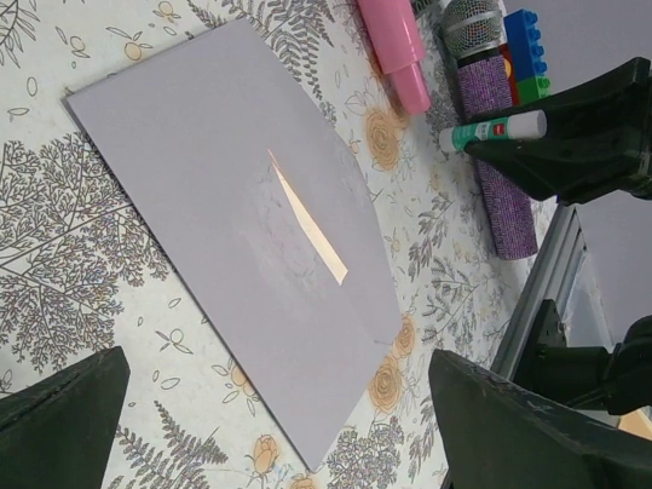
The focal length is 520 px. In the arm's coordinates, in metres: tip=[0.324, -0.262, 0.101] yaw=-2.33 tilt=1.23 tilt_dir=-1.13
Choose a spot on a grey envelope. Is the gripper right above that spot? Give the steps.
Grey envelope: at (202, 124)
Going straight down, the gripper lands at: (118, 372)
Offset right in the image ~ 0.031 m
Offset up in the image ~ 0.119 m
Image right, in the arm's axes = (cos(yaw), sin(yaw)) = (cos(-2.33), sin(-2.33)) = (-0.688, -0.725)
Image up, in the arm's axes = (-sin(yaw), cos(yaw)) = (0.725, -0.688)
Move = offset right * image right + offset up * image up = 0.031 * (-0.688, -0.725) + 0.119 * (0.725, -0.688) = (0.065, -0.104) m
New position = tip + move = (0.324, -0.262) + (0.065, -0.104) = (0.389, -0.366) m
Distance to move = sqrt(0.065**2 + (-0.104)**2) = 0.123 m
Lined up (within 0.02 m)? 0.123 >= 0.02, so no
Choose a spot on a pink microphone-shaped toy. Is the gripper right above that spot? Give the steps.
Pink microphone-shaped toy: at (405, 41)
Going straight down, the gripper lands at: (118, 372)
Offset right in the image ~ 0.182 m
Offset up in the image ~ 0.234 m
Image right, in the arm's axes = (cos(yaw), sin(yaw)) = (cos(-2.33), sin(-2.33)) = (-0.688, -0.725)
Image up, in the arm's axes = (-sin(yaw), cos(yaw)) = (0.725, -0.688)
Move = offset right * image right + offset up * image up = 0.182 * (-0.688, -0.725) + 0.234 * (0.725, -0.688) = (0.044, -0.293) m
New position = tip + move = (0.324, -0.262) + (0.044, -0.293) = (0.368, -0.555) m
Distance to move = sqrt(0.044**2 + (-0.293)**2) = 0.296 m
Lined up (within 0.02 m)? 0.296 >= 0.02, so no
